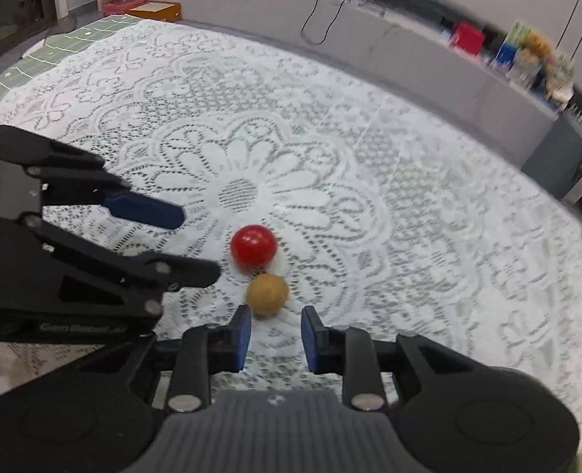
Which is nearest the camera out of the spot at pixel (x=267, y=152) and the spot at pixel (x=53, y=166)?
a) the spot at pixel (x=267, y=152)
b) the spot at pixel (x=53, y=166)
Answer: b)
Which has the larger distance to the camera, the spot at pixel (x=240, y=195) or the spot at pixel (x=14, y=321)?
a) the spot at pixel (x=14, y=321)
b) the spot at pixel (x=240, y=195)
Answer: b)
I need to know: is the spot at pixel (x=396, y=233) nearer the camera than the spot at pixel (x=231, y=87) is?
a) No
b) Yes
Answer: b)
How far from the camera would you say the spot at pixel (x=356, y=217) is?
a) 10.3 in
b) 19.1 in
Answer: a)
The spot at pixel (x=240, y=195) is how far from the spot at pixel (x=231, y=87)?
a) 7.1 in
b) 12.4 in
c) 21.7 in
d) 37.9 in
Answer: a)
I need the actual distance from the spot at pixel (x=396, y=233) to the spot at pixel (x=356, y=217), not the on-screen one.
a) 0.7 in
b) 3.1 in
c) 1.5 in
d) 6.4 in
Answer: c)
